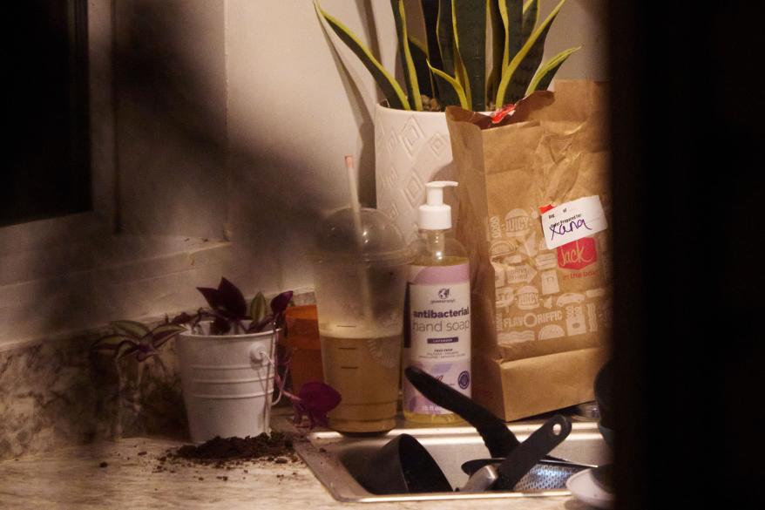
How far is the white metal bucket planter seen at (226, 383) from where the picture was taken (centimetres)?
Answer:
About 129 cm from the camera.
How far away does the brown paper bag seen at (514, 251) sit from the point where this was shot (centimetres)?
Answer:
It's 136 cm away.
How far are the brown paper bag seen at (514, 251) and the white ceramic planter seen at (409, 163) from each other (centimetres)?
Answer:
It comes to 15 cm.
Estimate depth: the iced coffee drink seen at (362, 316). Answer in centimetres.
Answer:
About 135 cm from the camera.
